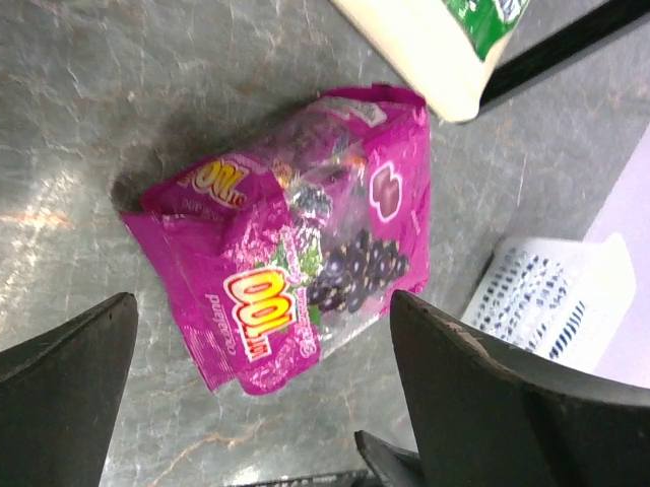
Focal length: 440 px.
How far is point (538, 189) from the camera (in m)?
0.54
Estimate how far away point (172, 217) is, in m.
0.19
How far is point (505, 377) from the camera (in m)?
0.08
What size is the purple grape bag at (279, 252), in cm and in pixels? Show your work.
True span ≈ 16.4 cm
Opposite edges: (172, 311), (429, 171)
Span in the image = √((429 - 172)² + (311 - 171)²) = 293 px
